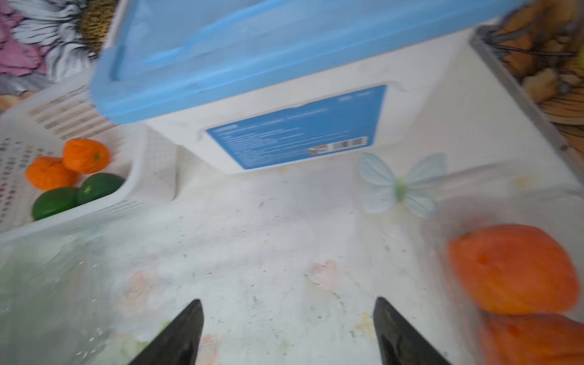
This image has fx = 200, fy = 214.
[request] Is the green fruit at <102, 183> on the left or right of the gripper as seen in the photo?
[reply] left
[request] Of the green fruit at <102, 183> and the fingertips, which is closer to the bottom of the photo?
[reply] the fingertips
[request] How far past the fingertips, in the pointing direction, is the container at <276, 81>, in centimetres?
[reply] 11.3 centimetres
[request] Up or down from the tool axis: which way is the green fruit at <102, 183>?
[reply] down
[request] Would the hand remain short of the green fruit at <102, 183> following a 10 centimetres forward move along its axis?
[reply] yes
